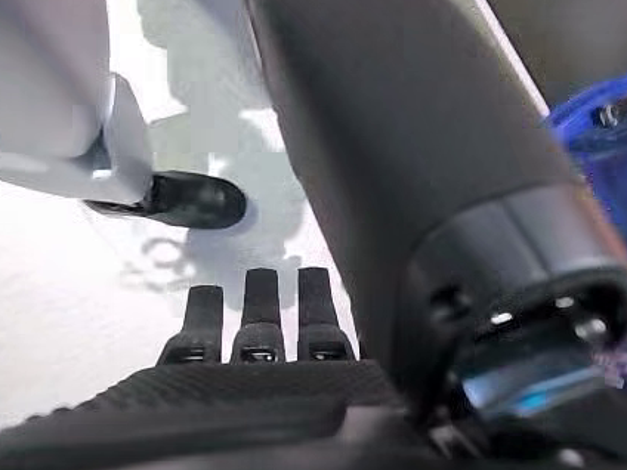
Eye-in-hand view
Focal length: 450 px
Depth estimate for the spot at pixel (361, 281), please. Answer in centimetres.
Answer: 6.3cm.
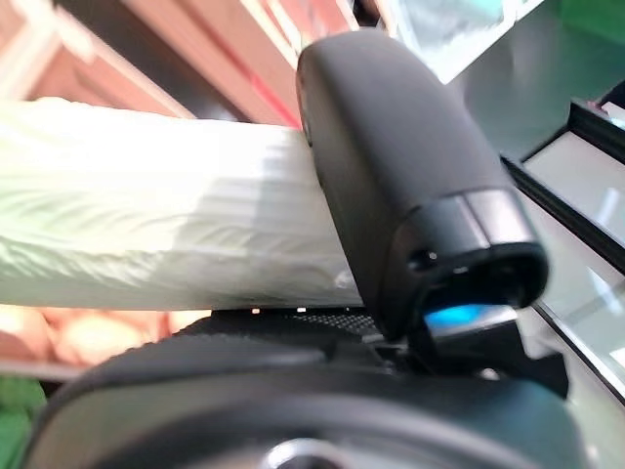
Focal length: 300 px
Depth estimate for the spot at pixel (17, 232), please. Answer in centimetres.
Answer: 8.5cm.
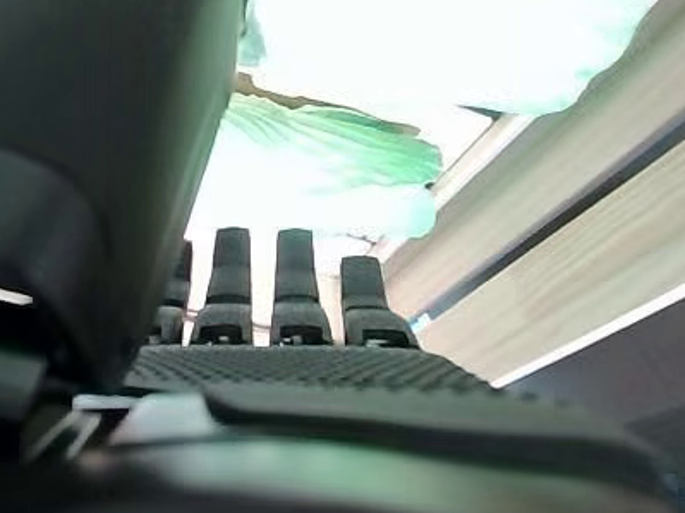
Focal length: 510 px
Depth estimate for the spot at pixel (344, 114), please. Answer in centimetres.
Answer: 29.1cm.
